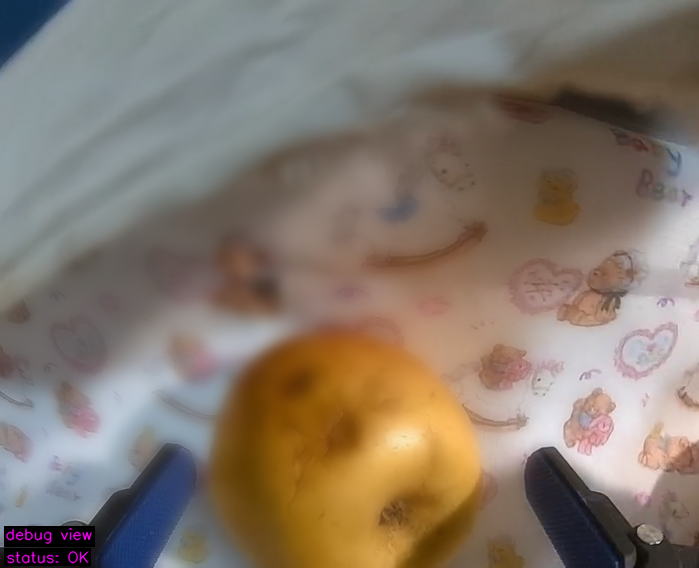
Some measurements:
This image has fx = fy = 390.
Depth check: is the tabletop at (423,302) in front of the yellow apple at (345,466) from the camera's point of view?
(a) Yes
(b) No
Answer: (b)
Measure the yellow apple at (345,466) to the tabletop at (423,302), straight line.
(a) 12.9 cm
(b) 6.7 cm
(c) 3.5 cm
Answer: (b)
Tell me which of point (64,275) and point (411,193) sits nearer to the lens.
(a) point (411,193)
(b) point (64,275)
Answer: (a)
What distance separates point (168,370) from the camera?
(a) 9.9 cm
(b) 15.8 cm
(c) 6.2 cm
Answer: (b)
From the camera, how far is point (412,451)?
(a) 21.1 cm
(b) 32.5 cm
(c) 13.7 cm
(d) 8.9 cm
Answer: (d)
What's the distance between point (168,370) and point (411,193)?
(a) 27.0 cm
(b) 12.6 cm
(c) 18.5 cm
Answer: (b)
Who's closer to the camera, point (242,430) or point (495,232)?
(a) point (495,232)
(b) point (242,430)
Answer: (b)
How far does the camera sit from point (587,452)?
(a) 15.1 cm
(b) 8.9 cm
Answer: (a)
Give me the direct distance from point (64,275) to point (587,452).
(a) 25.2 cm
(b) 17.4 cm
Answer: (a)
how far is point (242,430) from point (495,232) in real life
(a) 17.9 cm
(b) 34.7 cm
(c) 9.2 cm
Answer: (c)
